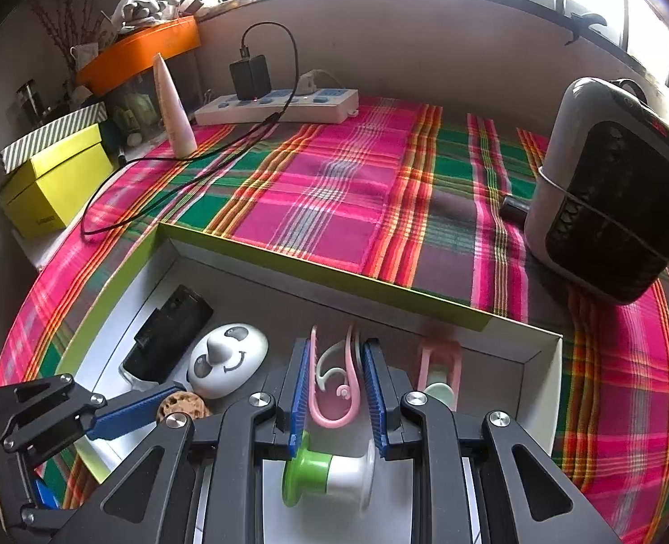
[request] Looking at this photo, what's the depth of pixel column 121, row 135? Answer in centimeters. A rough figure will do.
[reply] Approximately 37 cm.
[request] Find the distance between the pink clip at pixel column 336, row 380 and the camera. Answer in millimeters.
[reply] Roughly 113 mm.
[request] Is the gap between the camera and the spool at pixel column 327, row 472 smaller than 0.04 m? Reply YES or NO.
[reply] NO
